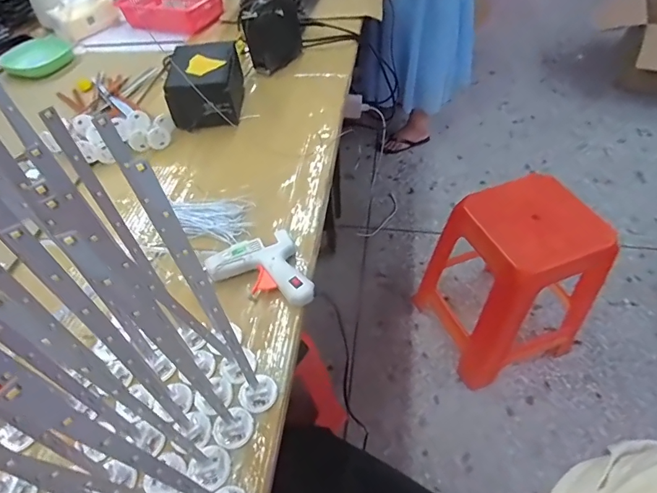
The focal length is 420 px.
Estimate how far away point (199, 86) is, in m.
0.717
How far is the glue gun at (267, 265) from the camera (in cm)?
51.3
